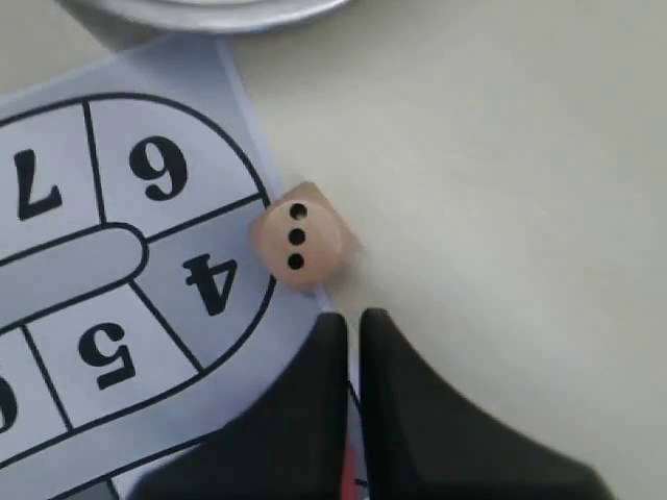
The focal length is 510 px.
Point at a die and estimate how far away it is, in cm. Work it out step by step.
Position in the image: (304, 242)
Edges: (273, 203), (331, 277)
Size in the image = sqrt((331 - 273)**2 + (277 - 203)**2) = 94 px
Physical size ~ 3.0 cm
Depth = focal length * physical size / size in the image = 510 * 3.0 / 94 = 16.3 cm
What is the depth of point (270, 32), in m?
0.190
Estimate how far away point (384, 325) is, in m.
0.106
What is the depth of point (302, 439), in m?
0.066
